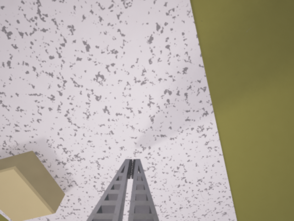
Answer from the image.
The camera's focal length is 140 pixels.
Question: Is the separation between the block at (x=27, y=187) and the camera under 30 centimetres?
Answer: Yes.

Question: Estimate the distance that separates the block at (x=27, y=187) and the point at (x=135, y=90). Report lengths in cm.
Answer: Best guess: 13.4 centimetres.

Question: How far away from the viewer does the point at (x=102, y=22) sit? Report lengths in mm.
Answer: About 104 millimetres.

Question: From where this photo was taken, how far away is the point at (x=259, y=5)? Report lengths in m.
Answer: About 0.105 metres from the camera.

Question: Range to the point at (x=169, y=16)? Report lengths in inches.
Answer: 4.1 inches.

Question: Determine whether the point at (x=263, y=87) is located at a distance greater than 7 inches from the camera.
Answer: No.

